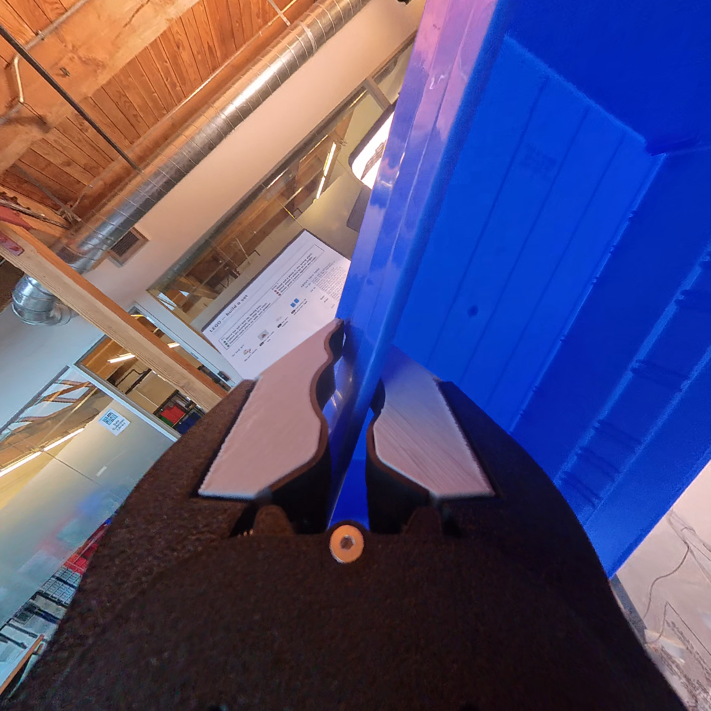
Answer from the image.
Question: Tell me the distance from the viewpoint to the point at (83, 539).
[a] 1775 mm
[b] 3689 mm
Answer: b

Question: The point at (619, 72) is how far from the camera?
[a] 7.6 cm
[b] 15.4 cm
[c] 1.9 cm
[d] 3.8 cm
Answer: b

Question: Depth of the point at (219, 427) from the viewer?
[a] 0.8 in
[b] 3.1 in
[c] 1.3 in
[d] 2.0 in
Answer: b

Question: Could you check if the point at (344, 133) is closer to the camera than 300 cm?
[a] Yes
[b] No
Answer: b

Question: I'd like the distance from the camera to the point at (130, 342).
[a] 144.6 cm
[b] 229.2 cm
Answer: b

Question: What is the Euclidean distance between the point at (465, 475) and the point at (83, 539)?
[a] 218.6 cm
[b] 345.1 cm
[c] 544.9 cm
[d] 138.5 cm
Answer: c

